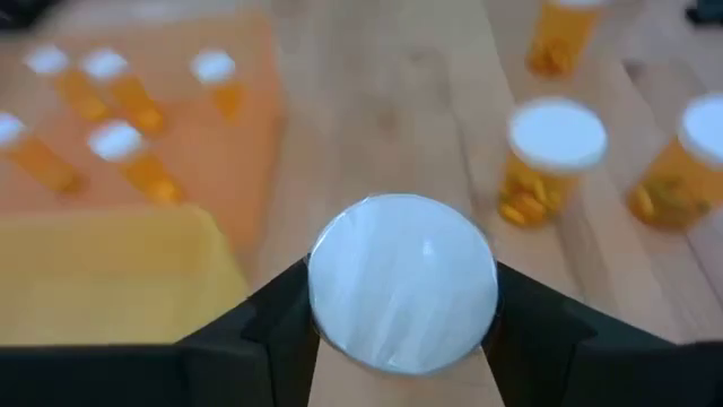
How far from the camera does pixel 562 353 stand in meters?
0.062

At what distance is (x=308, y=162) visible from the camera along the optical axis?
0.278 metres

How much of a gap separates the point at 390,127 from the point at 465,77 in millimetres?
84

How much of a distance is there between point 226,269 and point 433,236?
135mm

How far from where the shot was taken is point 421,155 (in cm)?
26.9

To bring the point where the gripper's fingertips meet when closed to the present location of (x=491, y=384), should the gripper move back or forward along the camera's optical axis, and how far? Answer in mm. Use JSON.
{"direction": "forward", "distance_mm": 71}

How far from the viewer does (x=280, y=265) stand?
232 millimetres

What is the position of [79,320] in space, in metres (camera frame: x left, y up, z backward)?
(0.178, -0.071, -0.226)

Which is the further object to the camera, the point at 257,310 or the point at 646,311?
the point at 646,311

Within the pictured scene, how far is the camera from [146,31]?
0.950ft

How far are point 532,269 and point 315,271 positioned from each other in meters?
0.165

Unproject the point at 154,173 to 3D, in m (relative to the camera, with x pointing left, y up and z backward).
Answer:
(0.144, 0.023, -0.249)

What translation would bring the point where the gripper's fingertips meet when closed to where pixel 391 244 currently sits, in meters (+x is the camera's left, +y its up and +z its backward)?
(0.003, 0.010, 0.019)

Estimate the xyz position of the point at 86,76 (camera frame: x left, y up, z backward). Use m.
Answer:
(0.238, 0.112, -0.310)

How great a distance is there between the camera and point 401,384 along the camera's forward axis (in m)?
0.186

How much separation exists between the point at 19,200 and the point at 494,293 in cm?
37.0

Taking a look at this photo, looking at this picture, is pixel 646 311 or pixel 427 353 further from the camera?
pixel 646 311

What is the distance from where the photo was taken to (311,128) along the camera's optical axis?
0.298 m

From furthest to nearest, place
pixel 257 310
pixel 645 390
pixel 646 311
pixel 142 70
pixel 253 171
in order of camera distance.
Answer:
pixel 142 70 > pixel 253 171 > pixel 646 311 > pixel 257 310 > pixel 645 390

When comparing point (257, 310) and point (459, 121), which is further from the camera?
point (459, 121)

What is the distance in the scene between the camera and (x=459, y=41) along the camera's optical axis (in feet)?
1.111

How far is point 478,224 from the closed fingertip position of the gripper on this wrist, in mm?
137

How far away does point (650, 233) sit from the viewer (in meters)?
0.214

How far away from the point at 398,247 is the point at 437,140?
7.87 inches

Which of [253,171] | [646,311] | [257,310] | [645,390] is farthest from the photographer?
[253,171]

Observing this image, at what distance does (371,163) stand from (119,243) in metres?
0.166

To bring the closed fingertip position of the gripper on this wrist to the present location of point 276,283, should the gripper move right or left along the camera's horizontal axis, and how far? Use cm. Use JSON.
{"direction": "left", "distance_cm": 3.0}
